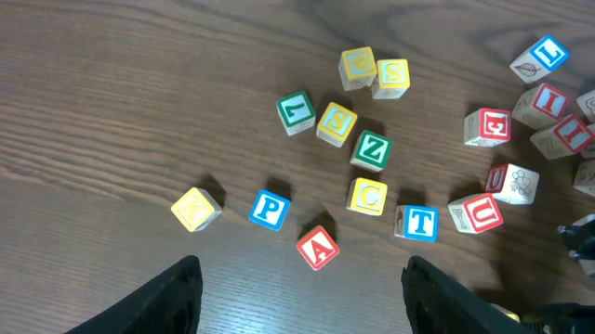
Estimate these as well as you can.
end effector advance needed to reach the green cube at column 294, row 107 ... 0.218m
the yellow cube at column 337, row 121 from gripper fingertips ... 0.214m
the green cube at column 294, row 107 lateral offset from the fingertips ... left: 0.005m
